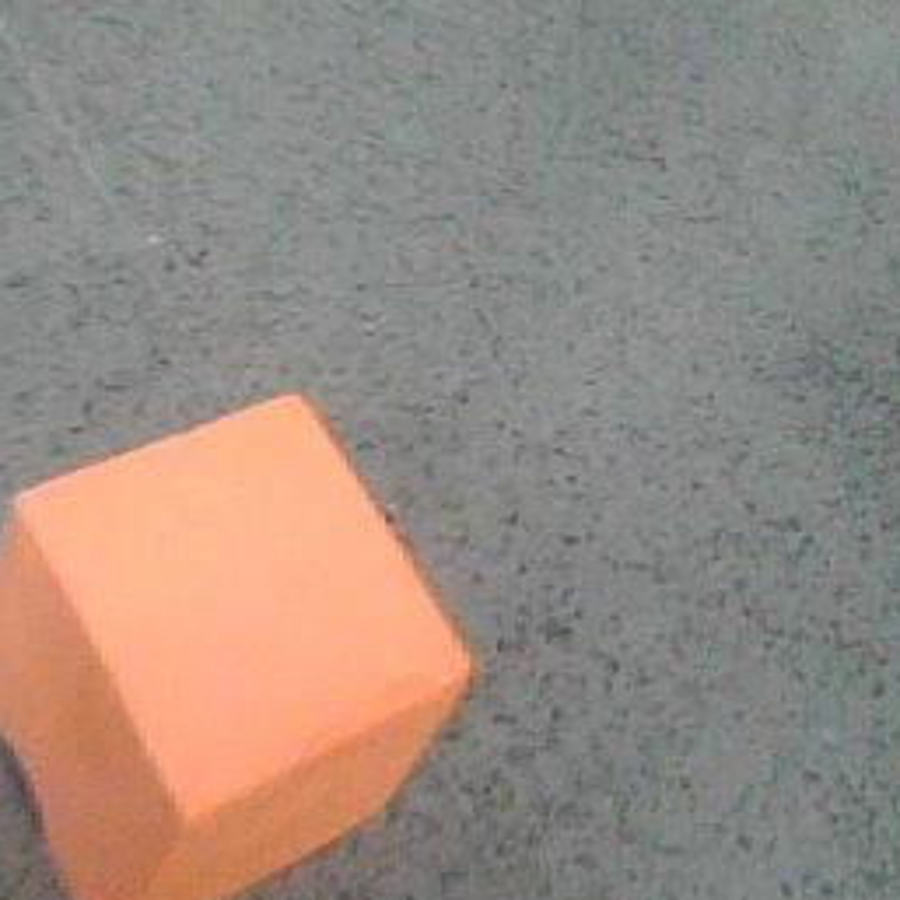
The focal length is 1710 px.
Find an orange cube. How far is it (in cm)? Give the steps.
Location: (215, 660)
Edges: (14, 753), (409, 555)
Size in pixels = sqrt((409 - 14)^2 + (753 - 555)^2) = 442 px
Physical size: about 7.7 cm
Distance = focal length * physical size / size in pixels = 1710 * 7.7 / 442 = 29.8 cm
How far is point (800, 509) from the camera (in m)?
0.414
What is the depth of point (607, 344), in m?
0.433
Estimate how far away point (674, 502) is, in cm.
40.4
